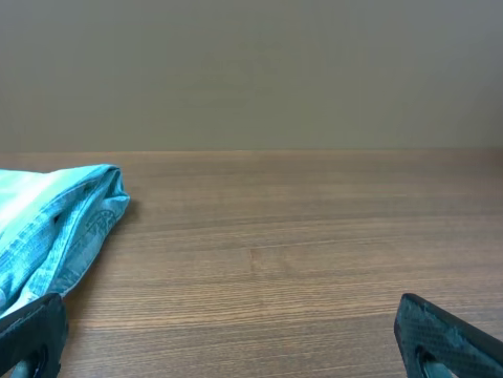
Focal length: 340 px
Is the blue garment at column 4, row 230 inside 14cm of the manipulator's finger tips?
No
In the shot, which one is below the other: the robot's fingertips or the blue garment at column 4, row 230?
The robot's fingertips
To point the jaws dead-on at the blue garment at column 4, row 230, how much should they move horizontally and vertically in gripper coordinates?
21.9cm to the left, 10.4cm down
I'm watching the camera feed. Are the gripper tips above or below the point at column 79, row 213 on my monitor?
Below
